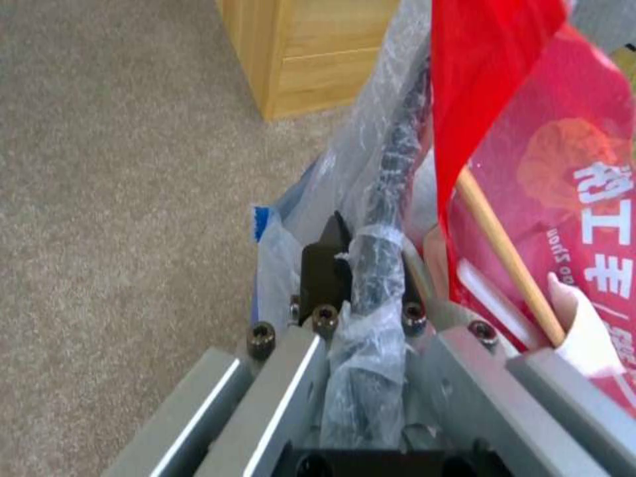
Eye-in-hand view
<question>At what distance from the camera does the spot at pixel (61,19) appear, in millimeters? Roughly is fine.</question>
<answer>~510 millimeters</answer>
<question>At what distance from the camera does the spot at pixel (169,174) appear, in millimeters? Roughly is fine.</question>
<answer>~450 millimeters</answer>
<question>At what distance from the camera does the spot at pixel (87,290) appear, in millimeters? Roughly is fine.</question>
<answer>~361 millimeters</answer>
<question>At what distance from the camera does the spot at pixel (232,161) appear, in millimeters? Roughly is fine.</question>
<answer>~488 millimeters</answer>
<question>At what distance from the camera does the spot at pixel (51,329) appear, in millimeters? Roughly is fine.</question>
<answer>~335 millimeters</answer>
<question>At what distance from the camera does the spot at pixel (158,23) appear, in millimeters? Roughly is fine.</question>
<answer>~563 millimeters</answer>
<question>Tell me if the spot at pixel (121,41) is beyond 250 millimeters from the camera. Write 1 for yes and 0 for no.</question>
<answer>1</answer>
